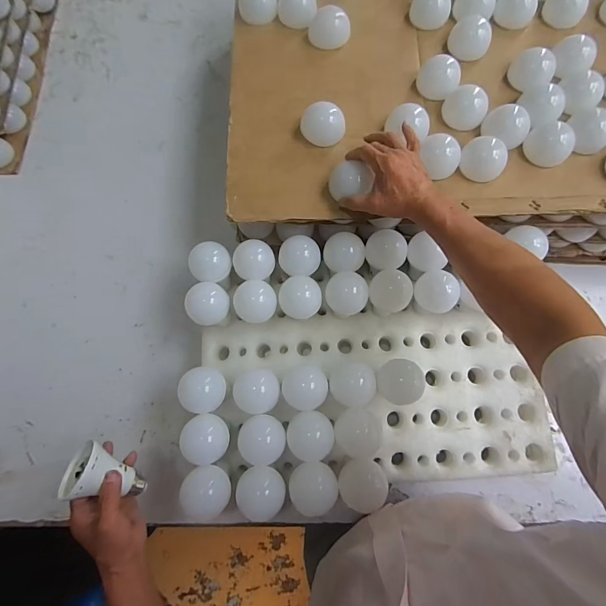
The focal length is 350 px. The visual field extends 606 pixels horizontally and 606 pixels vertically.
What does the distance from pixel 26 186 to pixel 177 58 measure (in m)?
0.445

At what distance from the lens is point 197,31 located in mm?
844

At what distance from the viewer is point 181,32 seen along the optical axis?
84.8 cm

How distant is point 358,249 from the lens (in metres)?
0.561

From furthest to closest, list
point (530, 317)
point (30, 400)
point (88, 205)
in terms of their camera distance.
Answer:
1. point (88, 205)
2. point (30, 400)
3. point (530, 317)

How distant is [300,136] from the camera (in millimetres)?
552

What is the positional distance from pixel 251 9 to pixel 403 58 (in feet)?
0.876

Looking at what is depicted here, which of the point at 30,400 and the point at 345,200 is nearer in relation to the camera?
the point at 345,200

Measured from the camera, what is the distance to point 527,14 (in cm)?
59.1

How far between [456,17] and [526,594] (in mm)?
775

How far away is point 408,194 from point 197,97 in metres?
0.617

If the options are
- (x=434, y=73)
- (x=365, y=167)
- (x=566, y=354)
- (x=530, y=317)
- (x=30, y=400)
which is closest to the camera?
(x=566, y=354)

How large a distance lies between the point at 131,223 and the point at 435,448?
71.7cm

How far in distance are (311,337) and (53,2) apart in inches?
41.27

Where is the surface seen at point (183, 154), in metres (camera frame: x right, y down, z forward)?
(-0.266, -0.331, 0.790)

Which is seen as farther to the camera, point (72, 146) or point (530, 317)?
point (72, 146)

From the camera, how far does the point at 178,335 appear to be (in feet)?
2.181

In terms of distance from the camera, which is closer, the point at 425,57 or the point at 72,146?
the point at 425,57

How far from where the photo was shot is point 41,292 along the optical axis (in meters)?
0.696

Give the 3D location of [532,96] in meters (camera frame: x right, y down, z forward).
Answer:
(0.357, -0.320, 0.549)

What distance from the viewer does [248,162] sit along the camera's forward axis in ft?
1.761

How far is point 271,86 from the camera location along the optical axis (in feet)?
1.865

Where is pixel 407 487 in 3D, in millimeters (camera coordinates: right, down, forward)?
(184, 324, 621)
